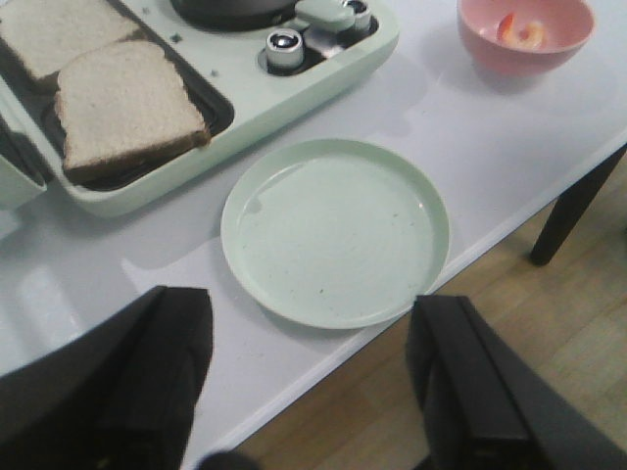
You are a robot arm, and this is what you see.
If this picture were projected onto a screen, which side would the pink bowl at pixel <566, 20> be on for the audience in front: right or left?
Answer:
right
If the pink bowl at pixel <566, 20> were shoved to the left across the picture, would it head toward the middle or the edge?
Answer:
the middle
